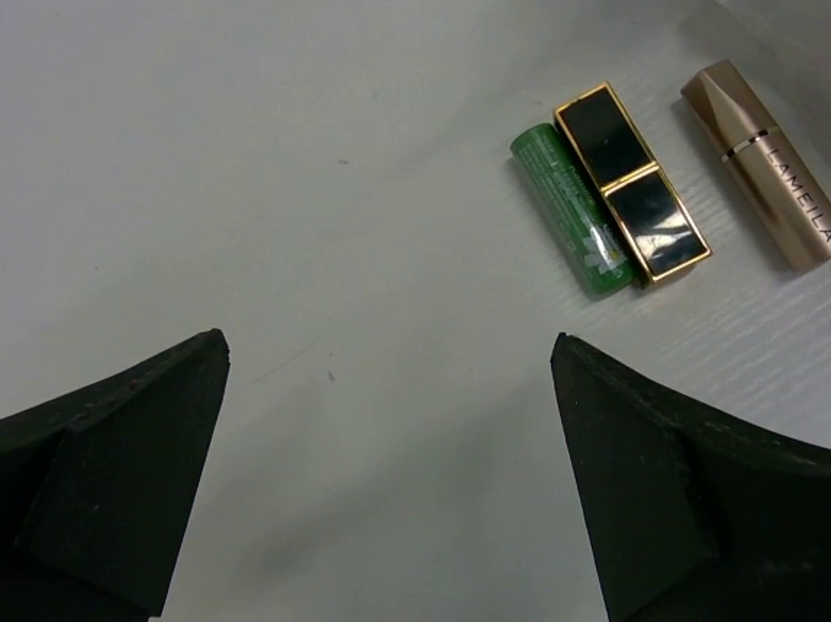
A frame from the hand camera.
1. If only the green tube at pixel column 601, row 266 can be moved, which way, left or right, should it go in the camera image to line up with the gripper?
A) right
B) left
B)
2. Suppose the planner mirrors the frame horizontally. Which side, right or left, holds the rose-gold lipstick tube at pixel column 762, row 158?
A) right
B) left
B)
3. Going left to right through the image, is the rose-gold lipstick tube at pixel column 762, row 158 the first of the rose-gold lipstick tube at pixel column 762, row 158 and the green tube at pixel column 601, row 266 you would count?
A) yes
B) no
B)
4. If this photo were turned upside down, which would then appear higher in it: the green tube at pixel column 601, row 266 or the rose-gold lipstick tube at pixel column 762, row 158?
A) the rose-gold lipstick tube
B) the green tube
B)
